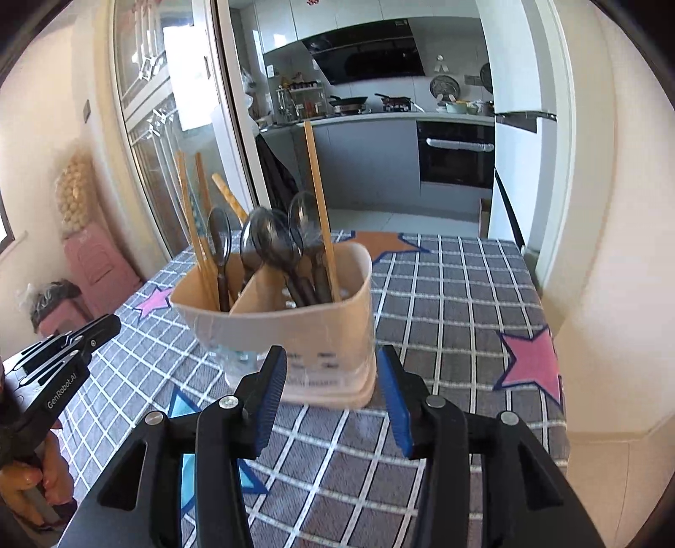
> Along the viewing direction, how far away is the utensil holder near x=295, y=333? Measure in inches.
Maybe 6.3 inches.
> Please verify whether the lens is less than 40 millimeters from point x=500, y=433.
No
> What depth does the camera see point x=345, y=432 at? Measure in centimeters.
20.2 centimeters, roughly.
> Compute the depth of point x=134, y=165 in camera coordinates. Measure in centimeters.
It's about 74.8 centimeters away.
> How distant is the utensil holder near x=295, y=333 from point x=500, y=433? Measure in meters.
Around 0.129 meters, point to point.
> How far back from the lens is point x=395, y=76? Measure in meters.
I'd estimate 1.563 meters.
